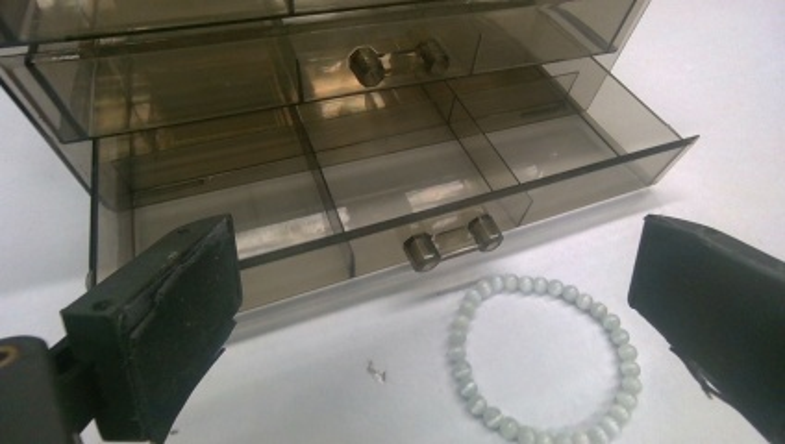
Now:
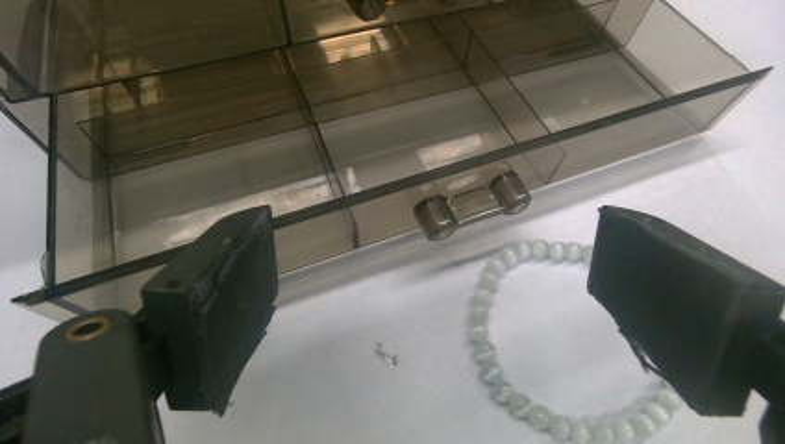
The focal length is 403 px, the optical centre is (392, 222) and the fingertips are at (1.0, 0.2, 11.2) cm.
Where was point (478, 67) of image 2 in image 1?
[460, 124]
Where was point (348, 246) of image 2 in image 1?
[345, 276]
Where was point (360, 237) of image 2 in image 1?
[355, 268]
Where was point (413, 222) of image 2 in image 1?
[402, 256]
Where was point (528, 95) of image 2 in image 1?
[502, 149]
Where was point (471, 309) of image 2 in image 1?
[451, 333]
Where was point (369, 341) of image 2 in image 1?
[361, 359]
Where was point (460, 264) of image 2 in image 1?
[442, 294]
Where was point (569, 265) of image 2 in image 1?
[536, 297]
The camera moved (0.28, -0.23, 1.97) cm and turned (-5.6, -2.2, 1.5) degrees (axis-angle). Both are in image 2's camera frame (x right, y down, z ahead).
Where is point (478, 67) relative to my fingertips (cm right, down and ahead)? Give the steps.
Match in image 1: (460, 124)
Lens distortion: small, but the point shifts too little to triangulate reliably
Depth by eye ≈ 17.3 cm
Right of the camera = (x − centre x) × depth ÷ focal length = (478 − 392) × 17.3 ÷ 403 = 3.7 cm
Down from the camera = (y − centre y) × depth ÷ focal length = (67 − 222) × 17.3 ÷ 403 = -6.7 cm
Offset = (right, down, depth) − fingertips = (3.7, -6.7, 17.3) − (1.0, 0.2, 11.2) = (2.7, -6.9, 6.1) cm
Between the fingers? no
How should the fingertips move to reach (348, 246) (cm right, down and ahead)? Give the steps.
Match in image 1: (345, 276)
Lens distortion: small
Corrected for the turn = (345, 276) rotated by (5.6, 2.2, -1.5) degrees = (362, 237)
Shift in x = 362 − 348 = 14 px
Pixels from centre = 362 − 392 = -30 px
Depth = (focal length × move right − pixels from centre × move ahead) ÷ shift = (403 × 0.28 − (-30) × 1.97) ÷ 14 = (112.84 − (-59.1)) ÷ 14 = 171.94 ÷ 14 = 12.3 cm
Right of the camera = (x − centre x) × depth ÷ focal length = (348 − 392) × 12.3 ÷ 403 = -1.3 cm
Down from the camera = (y − centre y) × depth ÷ focal length = (246 − 222) × 12.3 ÷ 403 = 0.7 cm
Offset = (right, down, depth) − fingertips = (-1.3, 0.7, 12.3) − (1.0, 0.2, 11.2) = (-2.3, 0.5, 1.1) cm
Between the fingers? maybe
